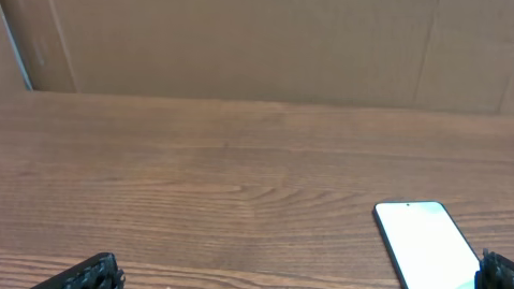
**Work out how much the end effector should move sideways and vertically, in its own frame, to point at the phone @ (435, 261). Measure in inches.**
In the gripper's own frame, pointing the fingers straight at the phone @ (435, 261) calls for a shift of 5.0 in right and 5.8 in down.

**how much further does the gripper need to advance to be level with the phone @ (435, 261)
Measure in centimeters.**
The axial distance from the jaws to the phone @ (435, 261) is 15.9 cm.

